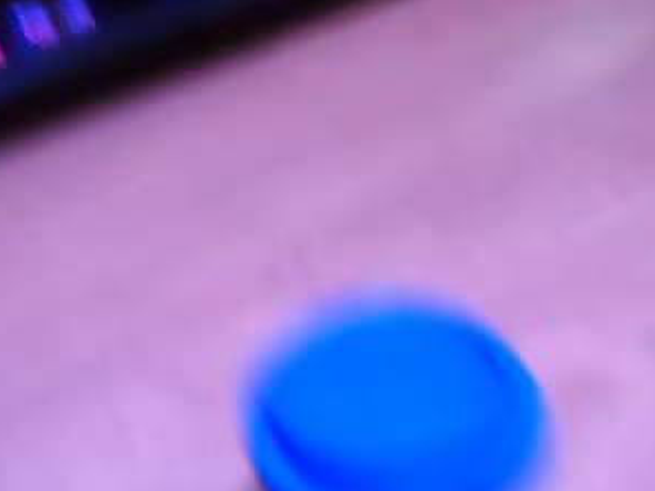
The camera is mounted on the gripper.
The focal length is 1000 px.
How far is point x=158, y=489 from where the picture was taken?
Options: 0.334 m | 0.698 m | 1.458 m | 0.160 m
0.160 m
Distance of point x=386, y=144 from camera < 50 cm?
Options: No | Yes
Yes
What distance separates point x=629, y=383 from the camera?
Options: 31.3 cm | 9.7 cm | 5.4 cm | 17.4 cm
17.4 cm
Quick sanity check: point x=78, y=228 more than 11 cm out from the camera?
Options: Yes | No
Yes
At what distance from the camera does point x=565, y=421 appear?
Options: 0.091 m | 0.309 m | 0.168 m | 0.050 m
0.168 m
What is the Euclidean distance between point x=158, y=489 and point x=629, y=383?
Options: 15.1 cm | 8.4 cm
8.4 cm
